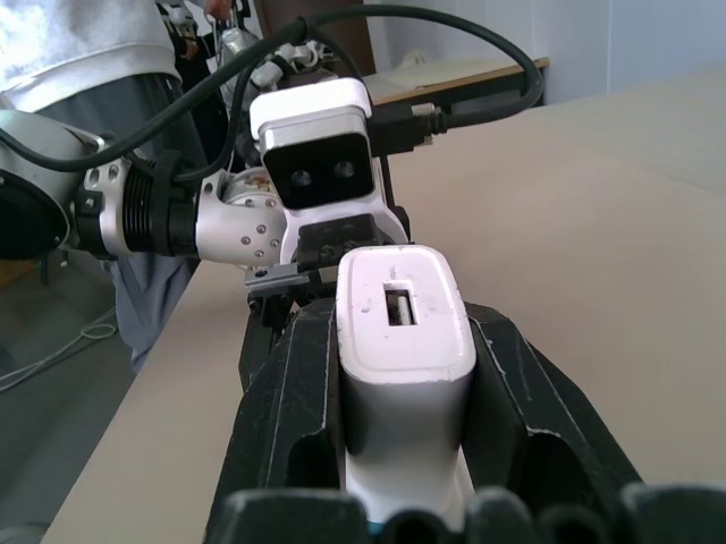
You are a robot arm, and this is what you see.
Which is nearest the camera out of the surface at (x=373, y=466) and the surface at (x=70, y=87)?
[a] the surface at (x=70, y=87)
[b] the surface at (x=373, y=466)
b

Which is nearest the camera out of the surface at (x=378, y=147) and the white charger at (x=402, y=330)?
[a] the surface at (x=378, y=147)
[b] the white charger at (x=402, y=330)
b

Which is nearest the camera out of the surface at (x=34, y=87) and the surface at (x=297, y=346)?
[a] the surface at (x=34, y=87)
[b] the surface at (x=297, y=346)
b

Which is nearest the camera out of the surface at (x=334, y=364) and the surface at (x=59, y=36)?
[a] the surface at (x=59, y=36)
[b] the surface at (x=334, y=364)
b

dist the white charger at (x=402, y=330) to the surface at (x=378, y=147)?
[a] 36 cm
[b] 21 cm
[c] 13 cm
[d] 61 cm
c

